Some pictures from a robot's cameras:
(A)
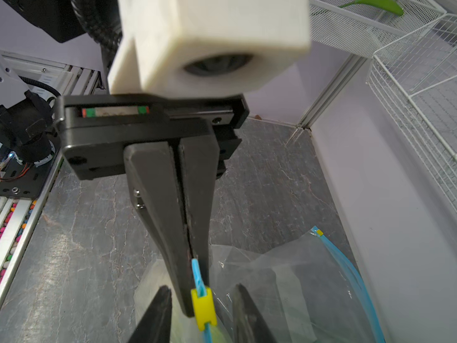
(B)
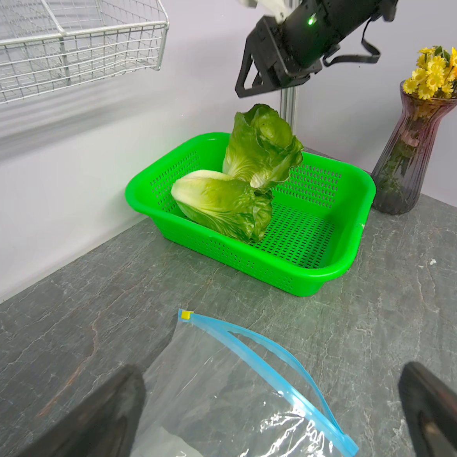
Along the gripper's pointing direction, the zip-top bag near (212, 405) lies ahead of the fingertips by 5 inches.
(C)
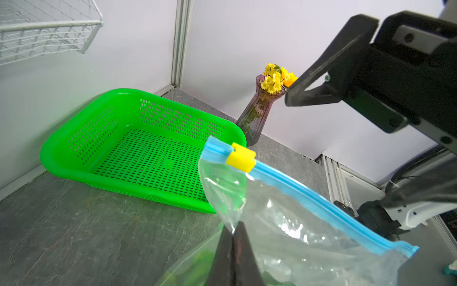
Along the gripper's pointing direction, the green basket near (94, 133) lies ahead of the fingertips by 10 inches.
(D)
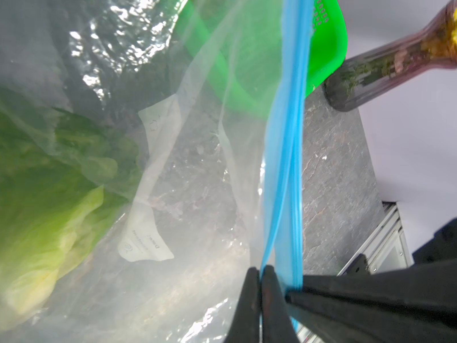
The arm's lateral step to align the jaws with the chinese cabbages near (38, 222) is 8 inches left.
